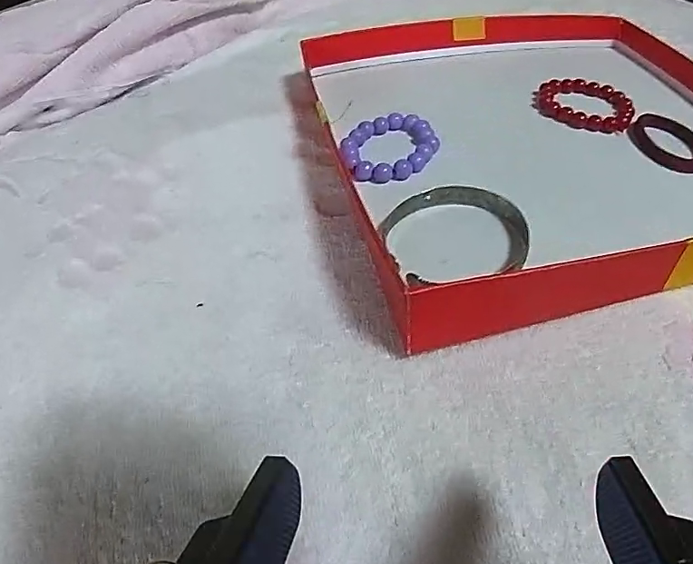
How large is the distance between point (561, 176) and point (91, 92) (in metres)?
0.42

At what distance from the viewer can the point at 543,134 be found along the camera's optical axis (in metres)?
0.29

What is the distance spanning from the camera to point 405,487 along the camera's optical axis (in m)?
0.16

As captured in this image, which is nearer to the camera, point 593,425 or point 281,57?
point 593,425

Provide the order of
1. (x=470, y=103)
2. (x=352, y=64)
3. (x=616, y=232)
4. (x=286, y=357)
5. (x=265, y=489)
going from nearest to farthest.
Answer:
(x=265, y=489) < (x=286, y=357) < (x=616, y=232) < (x=470, y=103) < (x=352, y=64)

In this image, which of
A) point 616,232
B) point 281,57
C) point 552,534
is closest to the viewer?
point 552,534

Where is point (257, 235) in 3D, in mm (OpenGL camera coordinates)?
(-43, 22, -262)

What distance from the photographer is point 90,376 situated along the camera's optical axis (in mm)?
208

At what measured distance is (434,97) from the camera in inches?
13.02

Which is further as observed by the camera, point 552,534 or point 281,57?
point 281,57

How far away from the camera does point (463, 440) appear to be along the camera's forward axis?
0.17m

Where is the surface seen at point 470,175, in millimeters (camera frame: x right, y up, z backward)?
(60, 53, -267)

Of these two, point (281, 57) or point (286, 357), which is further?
point (281, 57)

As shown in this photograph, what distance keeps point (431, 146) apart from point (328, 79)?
0.12 m

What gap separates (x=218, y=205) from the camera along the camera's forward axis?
28.3 centimetres

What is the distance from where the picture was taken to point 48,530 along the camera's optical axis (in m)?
0.16

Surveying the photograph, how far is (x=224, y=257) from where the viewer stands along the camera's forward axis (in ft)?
0.83

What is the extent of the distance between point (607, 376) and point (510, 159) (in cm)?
13.6

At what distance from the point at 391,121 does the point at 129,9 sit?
1.096 ft

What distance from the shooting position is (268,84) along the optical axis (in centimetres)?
38.8

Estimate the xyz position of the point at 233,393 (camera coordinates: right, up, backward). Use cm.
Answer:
(-4.2, -3.9, -19.6)

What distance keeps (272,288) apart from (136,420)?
0.08 meters

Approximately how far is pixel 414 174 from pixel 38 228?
0.708 ft
